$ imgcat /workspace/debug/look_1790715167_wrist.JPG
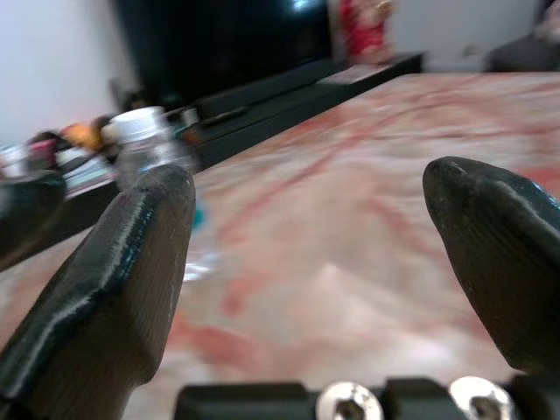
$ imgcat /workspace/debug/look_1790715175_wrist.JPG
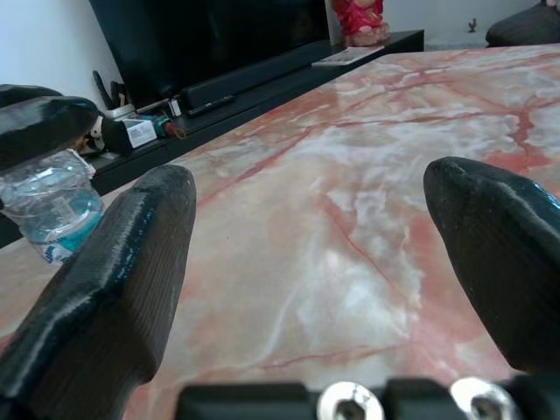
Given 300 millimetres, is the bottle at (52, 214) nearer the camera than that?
yep

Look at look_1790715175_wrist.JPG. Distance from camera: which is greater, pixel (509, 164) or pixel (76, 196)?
pixel (509, 164)

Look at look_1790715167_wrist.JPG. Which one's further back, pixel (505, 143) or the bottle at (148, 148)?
pixel (505, 143)

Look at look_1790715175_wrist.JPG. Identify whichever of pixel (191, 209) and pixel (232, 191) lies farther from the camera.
pixel (232, 191)

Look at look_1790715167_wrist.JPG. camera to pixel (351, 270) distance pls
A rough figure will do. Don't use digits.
two hundred fifty millimetres

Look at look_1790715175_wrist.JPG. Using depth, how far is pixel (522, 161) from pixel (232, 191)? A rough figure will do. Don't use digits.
two hundred forty-eight millimetres

